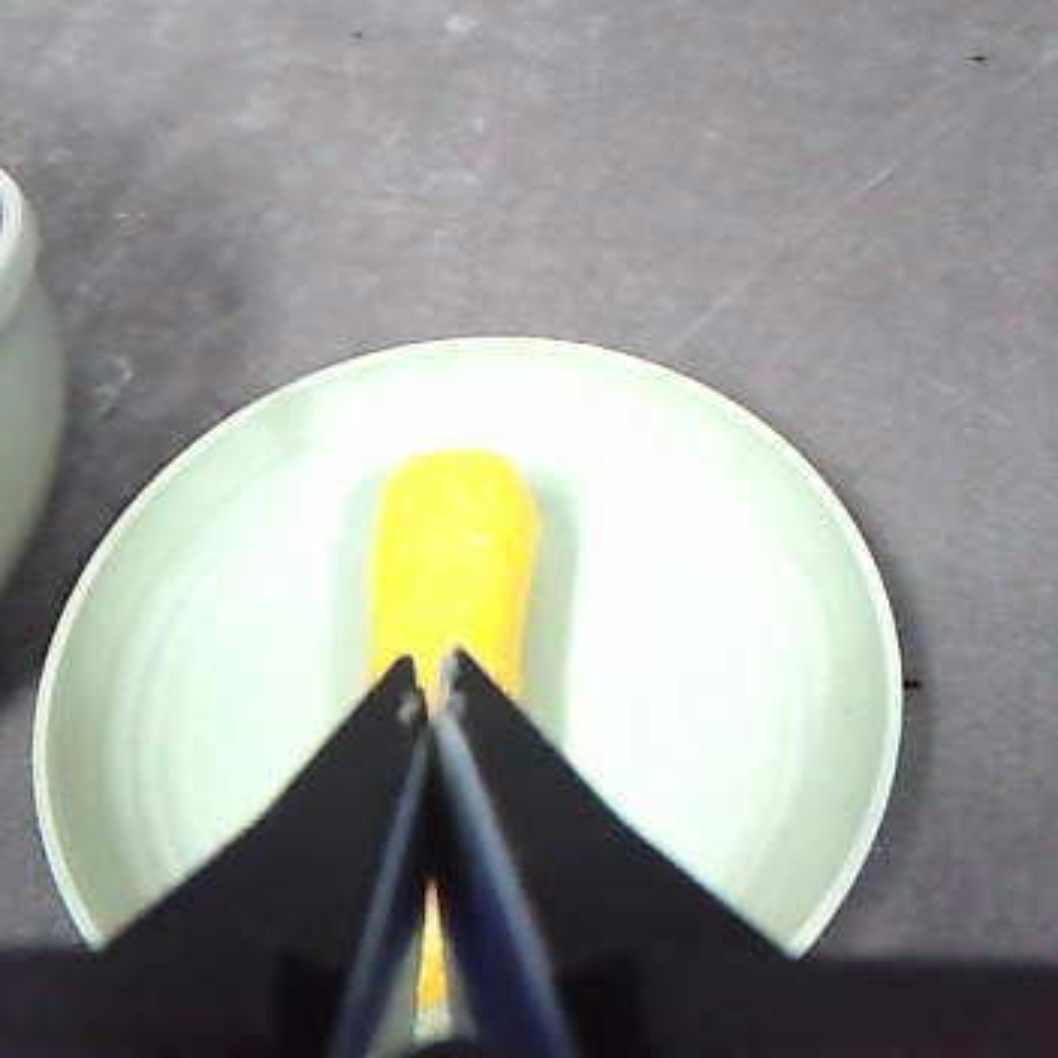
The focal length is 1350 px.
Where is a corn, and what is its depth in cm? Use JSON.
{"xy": [447, 553], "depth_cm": 31.8}
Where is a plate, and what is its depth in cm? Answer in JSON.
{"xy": [715, 616], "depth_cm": 33.8}
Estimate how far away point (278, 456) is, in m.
0.38
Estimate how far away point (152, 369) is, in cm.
43.0
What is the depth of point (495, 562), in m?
0.32
